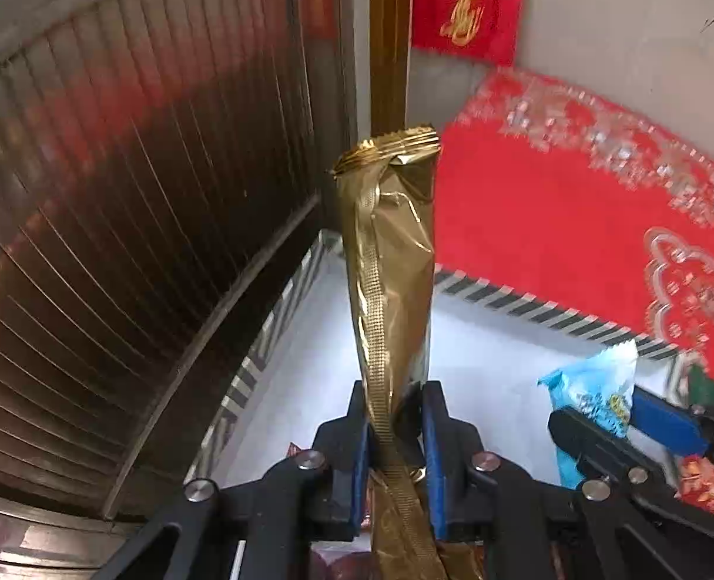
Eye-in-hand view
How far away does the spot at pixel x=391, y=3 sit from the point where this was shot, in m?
0.420 m.
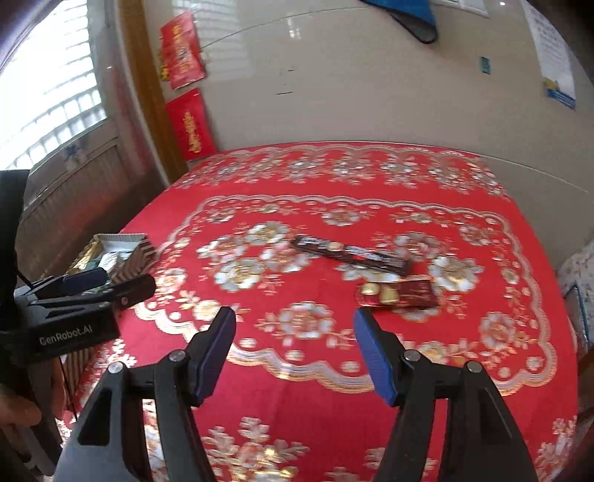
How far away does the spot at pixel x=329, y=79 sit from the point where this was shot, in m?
0.462 m.
